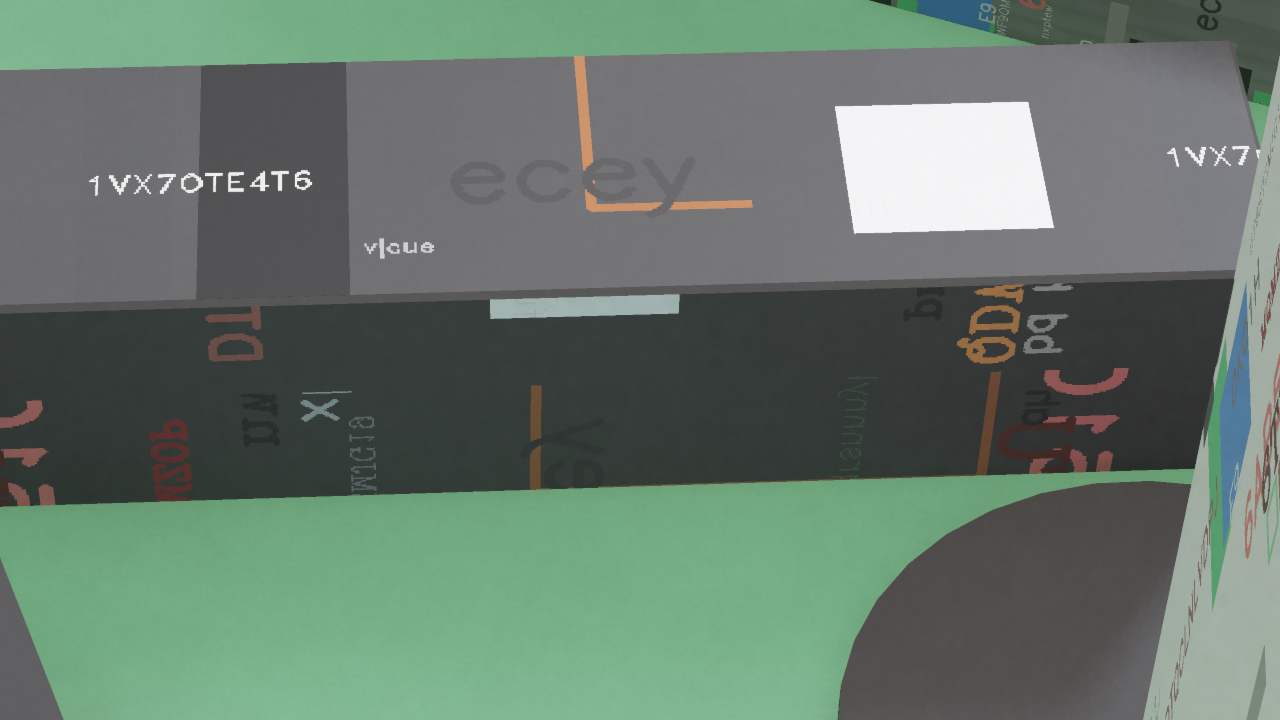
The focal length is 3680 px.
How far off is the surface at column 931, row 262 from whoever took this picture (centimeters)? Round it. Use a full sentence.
The estimated depth of the surface at column 931, row 262 from the camera is 48 centimeters.
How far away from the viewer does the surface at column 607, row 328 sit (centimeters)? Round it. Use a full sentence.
In camera coordinates, the surface at column 607, row 328 has a depth of 48 centimeters.
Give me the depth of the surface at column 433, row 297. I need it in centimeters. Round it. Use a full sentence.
The surface at column 433, row 297 lies at roughly 48 centimeters from the camera.
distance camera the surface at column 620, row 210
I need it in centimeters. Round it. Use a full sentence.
Looking through the camera, the surface at column 620, row 210 is about 49 centimeters away.
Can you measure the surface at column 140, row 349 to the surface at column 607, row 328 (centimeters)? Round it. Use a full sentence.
The distance separating the surface at column 140, row 349 and the surface at column 607, row 328 is roughly 6 centimeters.
